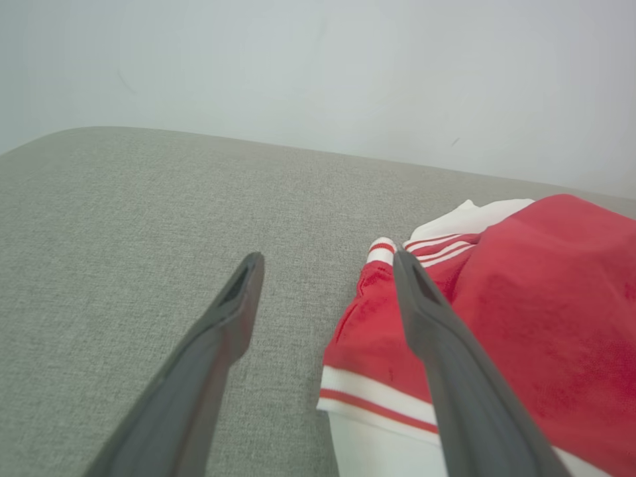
From the lens, point [101, 77] is about 53.3 cm away.
The camera is separated from point [562, 358] by 15.6 cm.
Comparing point [473, 140] and the garment near [563, 318], the more distant object is point [473, 140].
Of point [500, 303] and point [445, 343], the one sitting further away is point [500, 303].
How much farther point [175, 159] is than point [54, 352] from the camera: 18.3 cm.
